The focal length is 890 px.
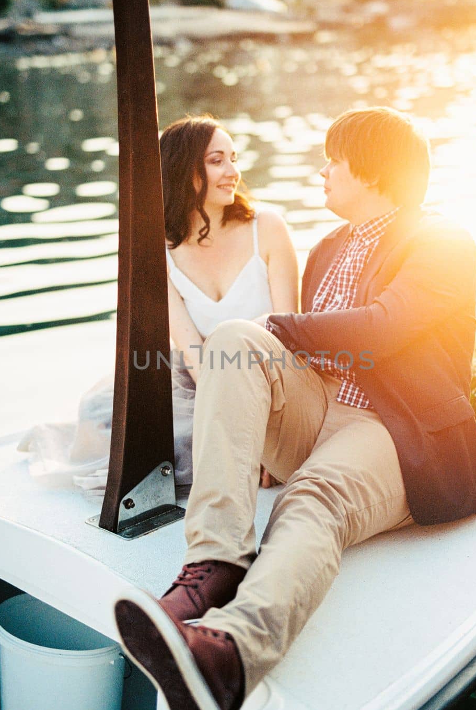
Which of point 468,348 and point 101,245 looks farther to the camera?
point 101,245

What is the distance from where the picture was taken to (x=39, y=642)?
2.01 meters

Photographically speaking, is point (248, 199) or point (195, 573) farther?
point (248, 199)

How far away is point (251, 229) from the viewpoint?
8.42 feet

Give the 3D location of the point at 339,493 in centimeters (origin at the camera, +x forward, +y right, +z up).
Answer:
(174, 20, -27)

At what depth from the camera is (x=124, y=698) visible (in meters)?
2.05

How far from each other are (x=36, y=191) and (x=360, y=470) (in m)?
10.8

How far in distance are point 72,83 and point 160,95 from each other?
4660mm

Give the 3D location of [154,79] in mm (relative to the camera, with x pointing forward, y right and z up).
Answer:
(1832, -172, 567)

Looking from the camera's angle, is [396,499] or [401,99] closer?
[396,499]

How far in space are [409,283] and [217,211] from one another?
31.4 inches

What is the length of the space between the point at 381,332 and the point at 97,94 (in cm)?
2381

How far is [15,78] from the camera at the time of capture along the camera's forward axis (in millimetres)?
28511

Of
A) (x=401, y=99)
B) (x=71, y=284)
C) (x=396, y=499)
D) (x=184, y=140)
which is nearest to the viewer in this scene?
(x=396, y=499)

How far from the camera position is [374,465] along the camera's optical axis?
72.4 inches

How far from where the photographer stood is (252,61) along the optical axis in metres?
36.9

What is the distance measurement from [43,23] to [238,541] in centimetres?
4068

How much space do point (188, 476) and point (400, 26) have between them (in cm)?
5748

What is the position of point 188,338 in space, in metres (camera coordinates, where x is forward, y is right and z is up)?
(2.50, -0.14, 0.05)

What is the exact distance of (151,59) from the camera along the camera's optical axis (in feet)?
5.66

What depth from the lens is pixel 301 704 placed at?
1.45 metres

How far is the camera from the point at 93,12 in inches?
1742

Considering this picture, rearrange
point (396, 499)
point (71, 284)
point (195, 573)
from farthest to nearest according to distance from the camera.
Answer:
1. point (71, 284)
2. point (396, 499)
3. point (195, 573)
